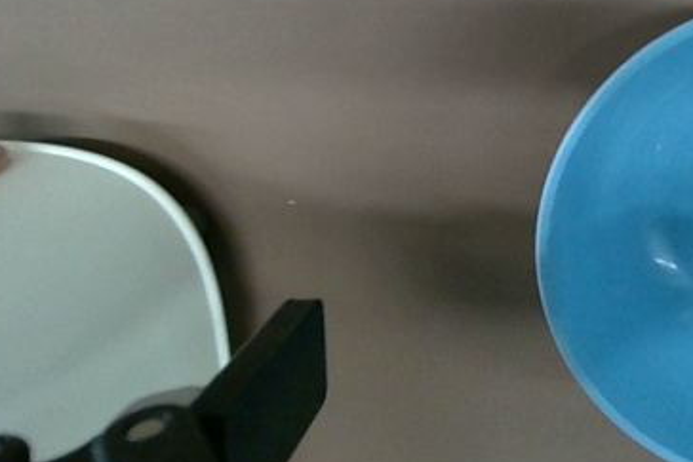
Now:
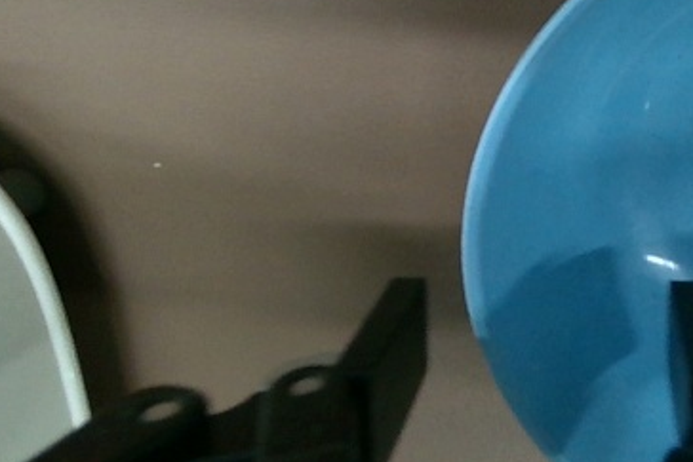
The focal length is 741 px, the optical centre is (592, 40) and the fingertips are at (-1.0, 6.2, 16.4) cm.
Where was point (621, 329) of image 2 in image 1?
[643, 312]
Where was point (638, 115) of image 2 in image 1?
[652, 158]
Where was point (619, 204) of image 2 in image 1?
[638, 222]
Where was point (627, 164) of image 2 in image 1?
[644, 193]
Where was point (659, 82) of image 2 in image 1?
[667, 134]
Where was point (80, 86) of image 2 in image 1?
[240, 143]
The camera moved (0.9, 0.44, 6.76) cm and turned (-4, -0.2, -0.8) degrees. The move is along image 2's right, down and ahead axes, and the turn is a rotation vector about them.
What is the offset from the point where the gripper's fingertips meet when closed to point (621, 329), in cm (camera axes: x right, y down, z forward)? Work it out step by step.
In image 1: (643, 312)
Lens distortion: small
Without the rotation = (643, 312) rotated by (4, 0.2, 0.8) degrees = (641, 255)
Shift in y = 255 − 329 = -74 px
Pixels from centre = 255 − 40 = 215 px
Depth = (focal length × move down − pixels from centre × move ahead) / shift = (741 × 0.44 − 215 × 6.76) / (-74) = (326.04 − 1453.4) / (-74) = -1127.36 / (-74) = 15.2 cm
Right of the camera = (x − centre x) × depth / focal length = (621 − 592) × 15.2 / 741 = 0.6 cm
Down from the camera = (y − centre y) × depth / focal length = (329 − 40) × 15.2 / 741 = 5.9 cm
Offset = (right, down, depth) − fingertips = (0.6, 5.9, 15.2) − (-1.0, 6.2, 16.4) = (1.6, -0.3, -1.2) cm
Between the fingers? yes
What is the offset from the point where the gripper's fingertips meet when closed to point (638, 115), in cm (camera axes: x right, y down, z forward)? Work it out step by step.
In image 1: (652, 158)
Lens distortion: small
Without the rotation = (652, 158) rotated by (4, 0.2, 0.8) degrees = (653, 106)
Shift in x = 653 − 638 = 15 px
Pixels from centre = 653 − 592 = 61 px
Depth = (focal length × move right − pixels from centre × move ahead) / shift = (741 × 0.9 − 61 × 6.76) / 15 = (666.9 − 412.36) / 15 = 254.54 / 15 = 17.0 cm
Right of the camera = (x − centre x) × depth / focal length = (638 − 592) × 17.0 / 741 = 1.1 cm
Down from the camera = (y − centre y) × depth / focal length = (115 − 40) × 17.0 / 741 = 1.7 cm
Offset = (right, down, depth) − fingertips = (1.1, 1.7, 17.0) − (-1.0, 6.2, 16.4) = (2.1, -4.5, 0.6) cm
Between the fingers? no
